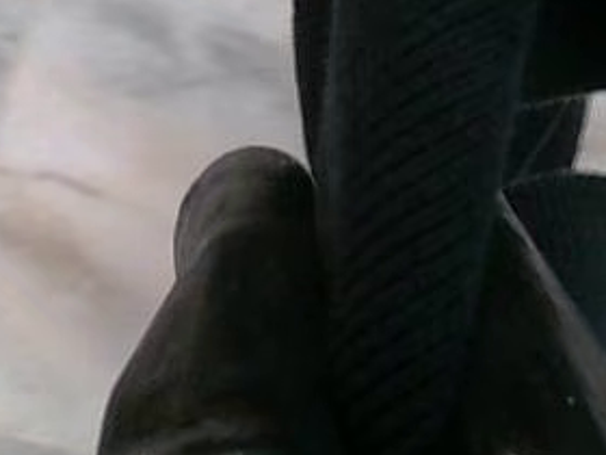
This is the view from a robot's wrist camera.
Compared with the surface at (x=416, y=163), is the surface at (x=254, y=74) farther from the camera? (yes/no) yes
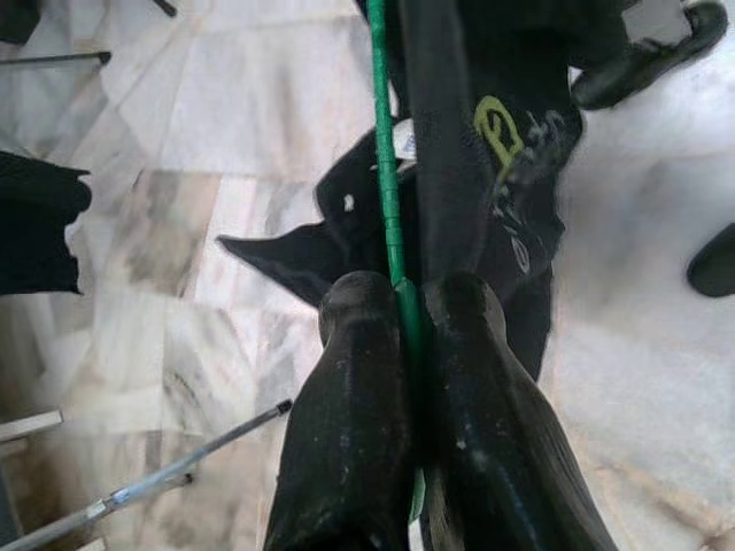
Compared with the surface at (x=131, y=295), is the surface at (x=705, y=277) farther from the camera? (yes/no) no
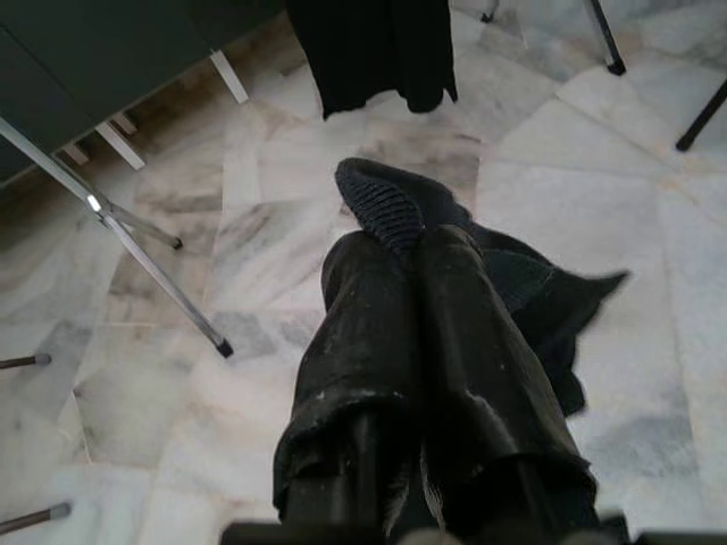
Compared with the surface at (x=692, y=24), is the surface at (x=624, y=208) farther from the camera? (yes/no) no
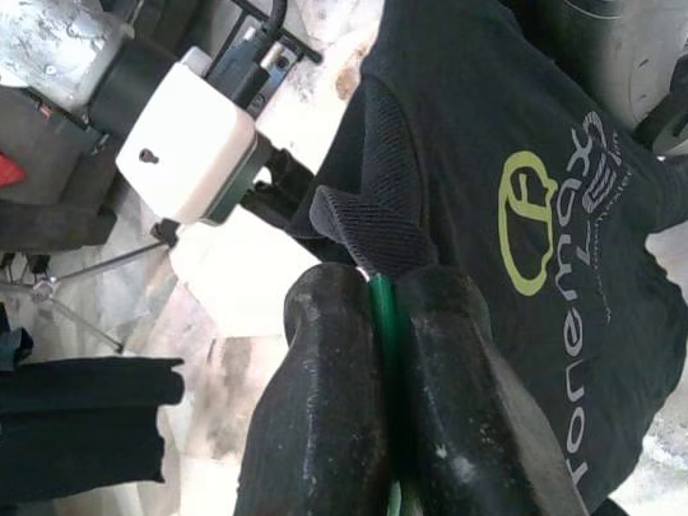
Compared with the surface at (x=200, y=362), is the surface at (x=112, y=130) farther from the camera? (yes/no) no
